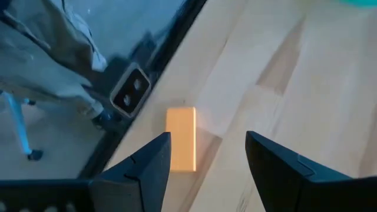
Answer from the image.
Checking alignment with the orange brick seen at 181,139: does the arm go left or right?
left
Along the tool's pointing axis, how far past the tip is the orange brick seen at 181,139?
about 6.9 centimetres
